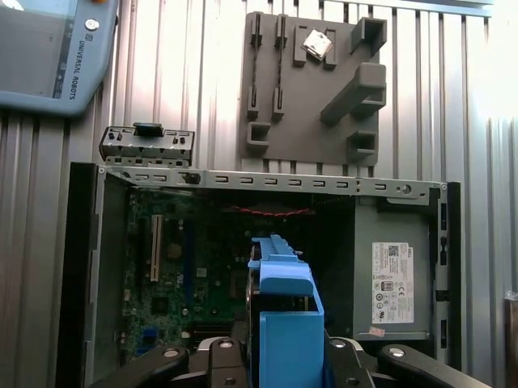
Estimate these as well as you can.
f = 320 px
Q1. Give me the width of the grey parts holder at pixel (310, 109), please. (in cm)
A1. approximately 20.2 centimeters

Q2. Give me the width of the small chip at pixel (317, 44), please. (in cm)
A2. approximately 3.4 centimeters

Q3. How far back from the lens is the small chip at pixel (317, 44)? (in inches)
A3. approximately 18.3 inches

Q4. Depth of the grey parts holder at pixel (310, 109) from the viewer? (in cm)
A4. approximately 47.1 centimeters

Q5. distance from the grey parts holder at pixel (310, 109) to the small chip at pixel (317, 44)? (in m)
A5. approximately 0.095 meters

